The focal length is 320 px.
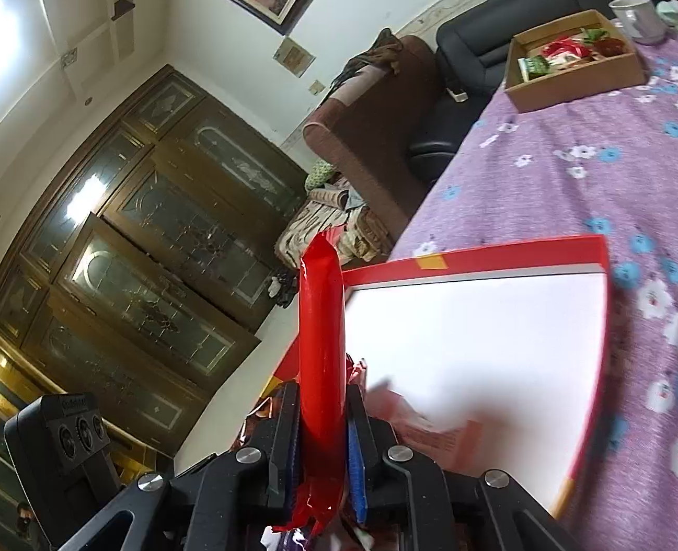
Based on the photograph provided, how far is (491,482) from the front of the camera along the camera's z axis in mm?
62

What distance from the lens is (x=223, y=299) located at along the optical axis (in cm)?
286.3

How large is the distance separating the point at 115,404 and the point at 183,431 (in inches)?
28.93

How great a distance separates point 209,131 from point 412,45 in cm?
221.1

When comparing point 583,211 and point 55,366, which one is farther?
point 55,366

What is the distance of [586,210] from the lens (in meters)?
0.180

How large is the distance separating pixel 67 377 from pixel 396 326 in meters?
3.267

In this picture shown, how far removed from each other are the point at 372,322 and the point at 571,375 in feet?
0.585

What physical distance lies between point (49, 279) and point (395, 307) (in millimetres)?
3184

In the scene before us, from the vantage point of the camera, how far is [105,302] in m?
2.321

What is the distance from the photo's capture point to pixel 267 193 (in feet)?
10.137

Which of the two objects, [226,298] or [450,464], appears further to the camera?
[226,298]

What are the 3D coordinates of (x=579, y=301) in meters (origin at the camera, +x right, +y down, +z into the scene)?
(0.134, 0.010, 0.142)

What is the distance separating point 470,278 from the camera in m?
0.219

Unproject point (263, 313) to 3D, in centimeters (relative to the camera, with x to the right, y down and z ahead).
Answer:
(-73.1, 36.2, 304.6)

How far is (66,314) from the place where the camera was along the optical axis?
2120 mm

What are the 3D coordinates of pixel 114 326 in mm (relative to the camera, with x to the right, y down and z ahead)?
(-2006, 410, 2360)

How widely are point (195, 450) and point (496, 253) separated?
296.7 cm

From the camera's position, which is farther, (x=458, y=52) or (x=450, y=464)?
(x=458, y=52)

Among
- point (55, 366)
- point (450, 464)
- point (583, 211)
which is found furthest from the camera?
point (55, 366)

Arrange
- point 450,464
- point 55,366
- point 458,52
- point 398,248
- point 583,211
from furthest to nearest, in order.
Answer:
point 55,366, point 458,52, point 398,248, point 583,211, point 450,464

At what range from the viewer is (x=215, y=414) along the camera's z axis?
250.0 centimetres

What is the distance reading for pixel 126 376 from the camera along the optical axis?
2399 millimetres
